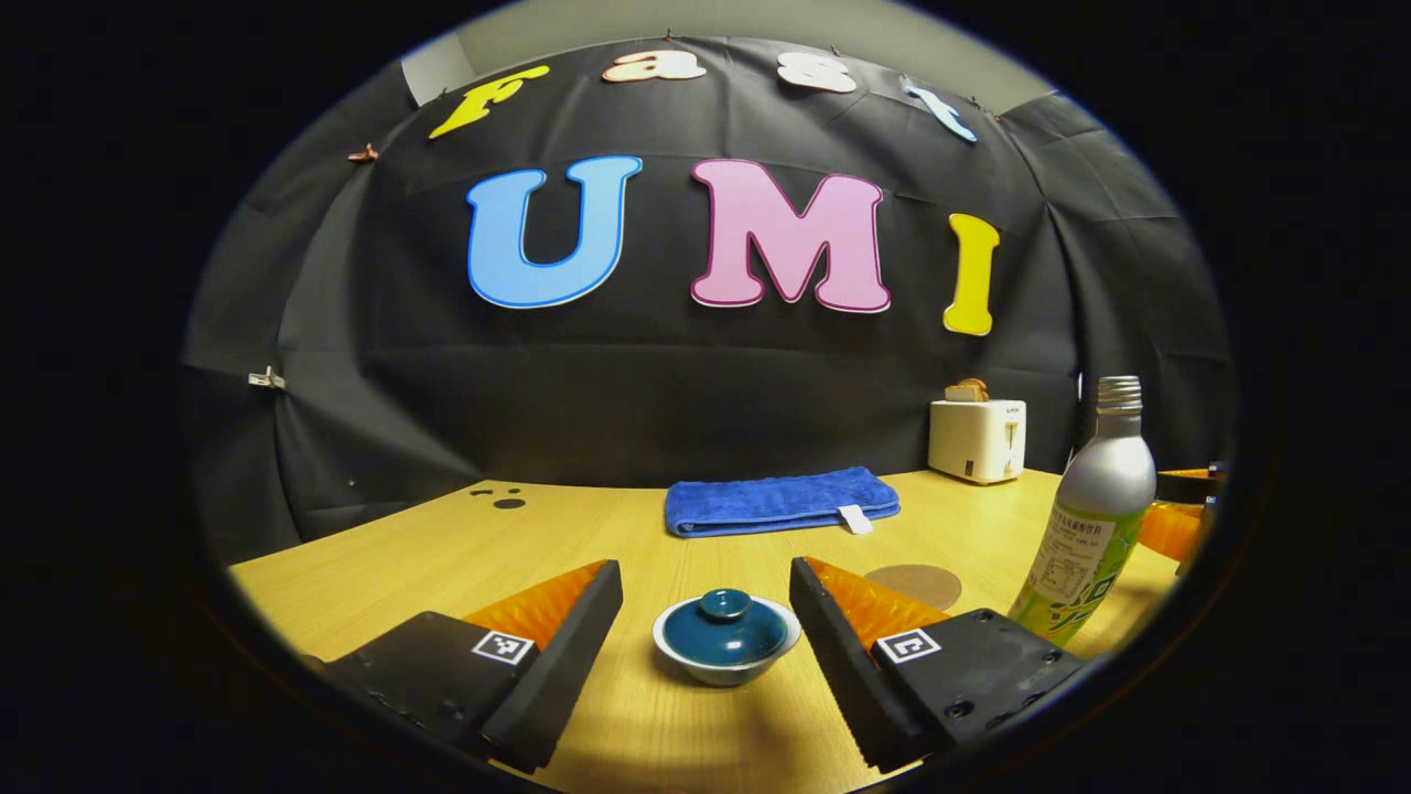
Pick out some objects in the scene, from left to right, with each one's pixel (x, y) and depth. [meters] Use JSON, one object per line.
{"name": "blue letter", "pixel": [498, 270], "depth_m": 0.497}
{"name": "blue towel", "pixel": [691, 508], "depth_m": 0.470}
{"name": "blue lidded bowl", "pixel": [720, 636], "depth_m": 0.141}
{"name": "pink letter", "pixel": [747, 206], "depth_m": 0.513}
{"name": "brown round coaster", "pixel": [938, 588], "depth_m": 0.214}
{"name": "yellow letter", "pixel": [968, 313], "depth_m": 0.584}
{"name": "bread slice", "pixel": [969, 389], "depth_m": 0.554}
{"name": "white toaster", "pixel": [982, 442], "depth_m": 0.490}

